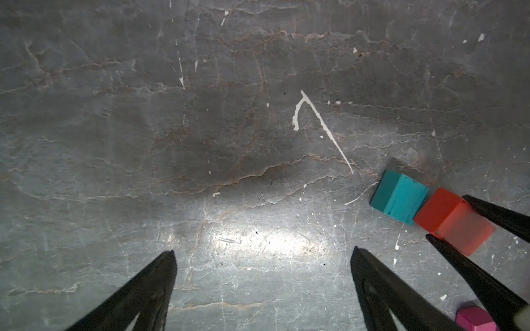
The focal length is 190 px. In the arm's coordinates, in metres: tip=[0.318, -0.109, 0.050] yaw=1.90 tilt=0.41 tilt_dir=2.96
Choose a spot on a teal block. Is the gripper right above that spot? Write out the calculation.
Teal block: at (400, 194)
Where the gripper would land: (253, 227)
Offset right in the picture ≈ 0.105 m
Offset up in the picture ≈ 0.021 m
Picture right, in the arm's axes = (cos(yaw), sin(yaw)) = (cos(1.90), sin(1.90)) = (-0.323, 0.946)
Picture up, in the arm's axes = (-sin(yaw), cos(yaw)) = (-0.946, -0.323)
Move = offset right × picture right + offset up × picture up = 0.105 × (-0.323, 0.946) + 0.021 × (-0.946, -0.323) = (-0.054, 0.093) m
New position = tip + move = (0.318, -0.109) + (-0.054, 0.093) = (0.264, -0.016) m
Distance to move = √((-0.054)² + 0.093²) = 0.108 m
Lined up (within 0.02 m)? 0.108 ≥ 0.02, so no
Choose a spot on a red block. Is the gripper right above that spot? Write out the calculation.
Red block: at (446, 216)
Where the gripper would land: (253, 227)
Offset right in the picture ≈ 0.133 m
Offset up in the picture ≈ 0.008 m
Picture right, in the arm's axes = (cos(yaw), sin(yaw)) = (cos(1.90), sin(1.90)) = (-0.323, 0.946)
Picture up, in the arm's axes = (-sin(yaw), cos(yaw)) = (-0.946, -0.323)
Move = offset right × picture right + offset up × picture up = 0.133 × (-0.323, 0.946) + 0.008 × (-0.946, -0.323) = (-0.051, 0.123) m
New position = tip + move = (0.318, -0.109) + (-0.051, 0.123) = (0.267, 0.014) m
Distance to move = √((-0.051)² + 0.123²) = 0.133 m
Lined up (within 0.02 m)? 0.133 ≥ 0.02, so no
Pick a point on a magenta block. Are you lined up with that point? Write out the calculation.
Magenta block: at (473, 319)
Where the gripper would land: (253, 227)
Offset right in the picture ≈ 0.213 m
Offset up in the picture ≈ -0.104 m
Picture right, in the arm's axes = (cos(yaw), sin(yaw)) = (cos(1.90), sin(1.90)) = (-0.323, 0.946)
Picture up, in the arm's axes = (-sin(yaw), cos(yaw)) = (-0.946, -0.323)
Move = offset right × picture right + offset up × picture up = 0.213 × (-0.323, 0.946) + (-0.104) × (-0.946, -0.323) = (0.030, 0.235) m
New position = tip + move = (0.318, -0.109) + (0.030, 0.235) = (0.348, 0.126) m
Distance to move = √(0.030² + 0.235²) = 0.237 m
Lined up (within 0.02 m)? 0.237 ≥ 0.02, so no
